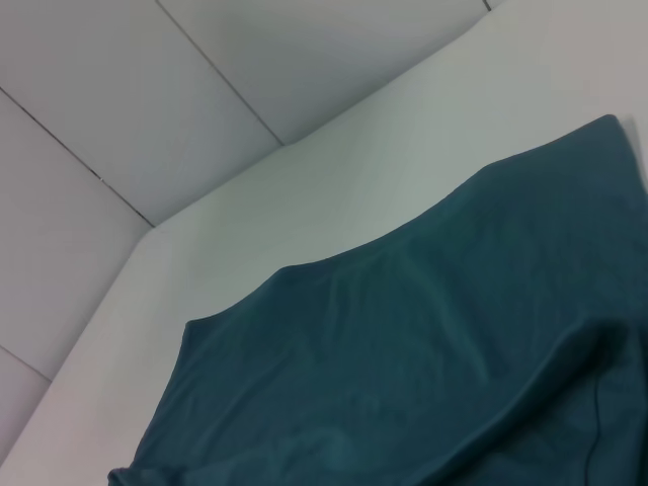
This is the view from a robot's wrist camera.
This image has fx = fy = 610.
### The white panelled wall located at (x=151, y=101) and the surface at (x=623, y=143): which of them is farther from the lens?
white panelled wall located at (x=151, y=101)

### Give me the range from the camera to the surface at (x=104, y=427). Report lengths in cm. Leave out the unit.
74.2

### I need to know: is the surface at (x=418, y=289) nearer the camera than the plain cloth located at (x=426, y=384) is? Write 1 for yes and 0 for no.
0

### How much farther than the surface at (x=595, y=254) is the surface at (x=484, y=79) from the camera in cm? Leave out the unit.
29.6

